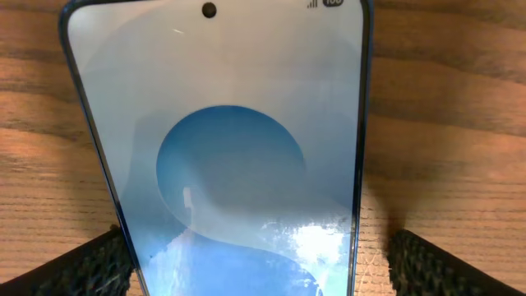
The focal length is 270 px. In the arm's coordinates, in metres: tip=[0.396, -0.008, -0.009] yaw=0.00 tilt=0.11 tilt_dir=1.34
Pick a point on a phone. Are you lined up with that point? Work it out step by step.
Phone: pixel (222, 82)
Spot straight below the gripper: (262, 242)
Offset right in the picture ≈ -0.010 m
Offset up in the picture ≈ 0.057 m
Picture right, in the arm's axes = (cos(yaw), sin(yaw)) = (cos(0.00), sin(0.00)) = (1.000, 0.000)
Picture up, in the arm's axes = (-sin(yaw), cos(yaw)) = (0.000, 1.000)
Move = offset right · picture right + offset up · picture up = -0.010 · (1.000, 0.000) + 0.057 · (0.000, 1.000) = (-0.010, 0.057) m
Goal = tip + move = (0.396, -0.008) + (-0.010, 0.057) = (0.386, 0.049) m
Distance to move = √((-0.010)² + 0.057²) = 0.058 m
Lined up (within 0.02 m)? 0.058 ≥ 0.02, so no
